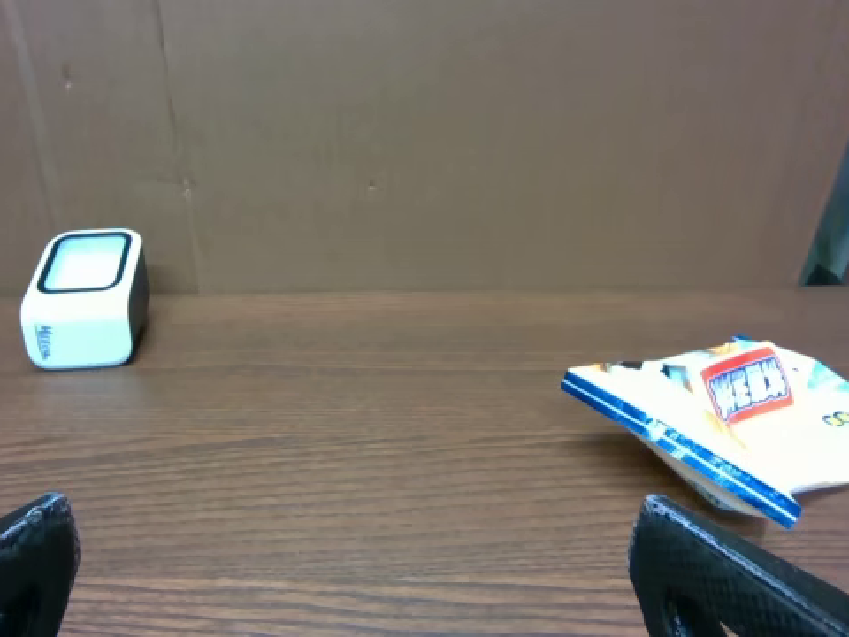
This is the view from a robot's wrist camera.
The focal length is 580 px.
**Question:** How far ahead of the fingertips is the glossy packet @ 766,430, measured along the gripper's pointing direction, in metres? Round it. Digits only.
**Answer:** 0.23

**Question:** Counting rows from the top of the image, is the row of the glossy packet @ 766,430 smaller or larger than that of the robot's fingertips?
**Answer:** smaller

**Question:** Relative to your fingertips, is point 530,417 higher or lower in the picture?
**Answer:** higher

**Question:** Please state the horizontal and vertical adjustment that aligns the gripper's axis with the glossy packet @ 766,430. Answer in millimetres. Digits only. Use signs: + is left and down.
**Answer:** -264, 146

